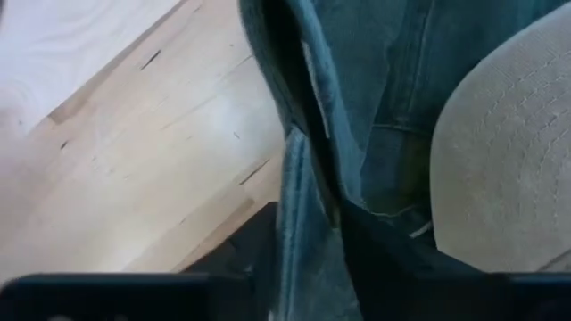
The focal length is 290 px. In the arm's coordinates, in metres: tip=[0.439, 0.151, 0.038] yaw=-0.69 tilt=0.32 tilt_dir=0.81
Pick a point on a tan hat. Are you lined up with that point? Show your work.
Tan hat: at (500, 159)
Going straight down, the gripper lands at: (314, 213)
Offset right in the image ≈ 0.070 m
Offset up in the image ≈ 0.020 m
Image right, in the arm's axes = (cos(yaw), sin(yaw)) = (cos(-0.69), sin(-0.69)) = (0.771, -0.637)
Image up, in the arm's axes = (-sin(yaw), cos(yaw)) = (0.637, 0.771)
Move = offset right * image right + offset up * image up = 0.070 * (0.771, -0.637) + 0.020 * (0.637, 0.771) = (0.067, -0.029) m
Target = tip + move = (0.439, 0.151) + (0.067, -0.029) = (0.506, 0.122) m
Distance to move = sqrt(0.067^2 + (-0.029)^2) = 0.073 m
Lined up (within 0.02 m)? 0.073 >= 0.02, so no
